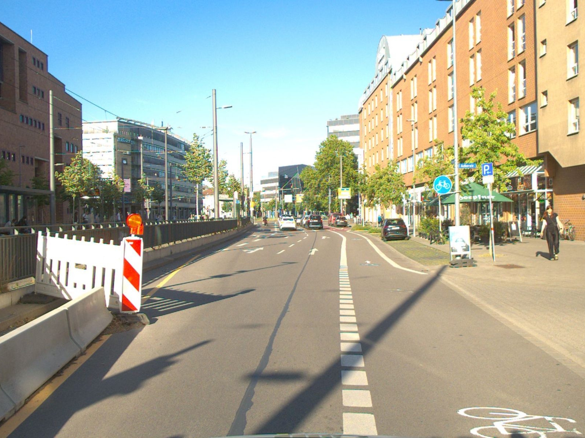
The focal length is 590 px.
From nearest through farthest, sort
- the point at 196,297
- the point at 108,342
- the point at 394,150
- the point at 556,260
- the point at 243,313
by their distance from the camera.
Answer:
the point at 108,342 → the point at 243,313 → the point at 196,297 → the point at 556,260 → the point at 394,150

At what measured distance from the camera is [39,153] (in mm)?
71600

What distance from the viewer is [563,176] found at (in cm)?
3402

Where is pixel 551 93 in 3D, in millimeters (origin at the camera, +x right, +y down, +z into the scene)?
(14227, -6552, 32468)

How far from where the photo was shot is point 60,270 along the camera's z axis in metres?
9.54

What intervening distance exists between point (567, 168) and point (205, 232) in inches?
818

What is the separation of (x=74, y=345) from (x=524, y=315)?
692cm

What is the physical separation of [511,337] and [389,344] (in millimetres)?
1791

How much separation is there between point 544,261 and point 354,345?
45.2ft

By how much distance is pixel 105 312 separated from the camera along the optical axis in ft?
27.2

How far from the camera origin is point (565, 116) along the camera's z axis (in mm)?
30949

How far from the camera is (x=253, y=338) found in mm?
7654

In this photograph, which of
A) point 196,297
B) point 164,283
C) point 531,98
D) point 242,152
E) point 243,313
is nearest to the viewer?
point 243,313

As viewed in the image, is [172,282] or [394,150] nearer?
[172,282]

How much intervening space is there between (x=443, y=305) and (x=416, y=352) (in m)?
4.23

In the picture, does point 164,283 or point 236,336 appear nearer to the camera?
point 236,336

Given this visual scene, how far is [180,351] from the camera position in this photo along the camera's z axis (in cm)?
678

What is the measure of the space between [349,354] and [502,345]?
6.76 feet

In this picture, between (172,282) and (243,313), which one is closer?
(243,313)

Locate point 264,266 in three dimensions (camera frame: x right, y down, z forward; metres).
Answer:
(-0.94, 1.52, 19.92)

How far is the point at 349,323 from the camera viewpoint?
881 cm

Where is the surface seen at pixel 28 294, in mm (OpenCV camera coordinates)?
(-4397, 1205, 9835)

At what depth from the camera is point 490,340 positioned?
7.70 meters
